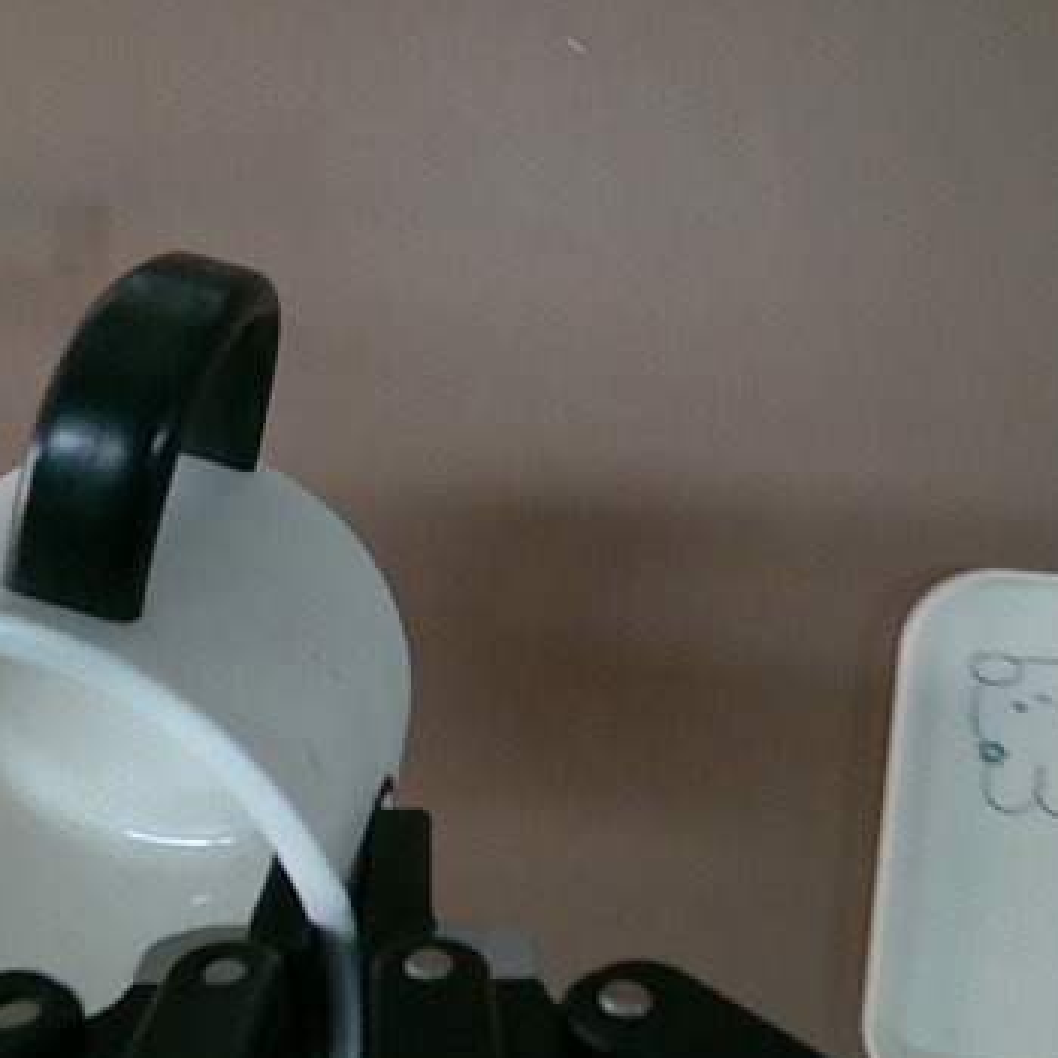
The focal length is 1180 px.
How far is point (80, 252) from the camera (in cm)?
48.7
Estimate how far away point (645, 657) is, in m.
0.470
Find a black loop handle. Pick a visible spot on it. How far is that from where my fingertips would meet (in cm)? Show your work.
Where the fingertips would meet: pixel (359, 879), depth ≈ 16.4 cm
Black loop handle: pixel (164, 376), depth ≈ 12.9 cm
Forward = object depth − fingertip depth = 12.9 − 16.4 = -3.5 cm
Right of the fingertips ≈ -1.9 cm
Down from the fingertips ≈ -6.9 cm
Straight-line distance = √(forward² + right² + down²) = √((-3.5)² + (-1.9)² + (-6.9)²) = 8.0 cm
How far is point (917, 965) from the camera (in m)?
0.461
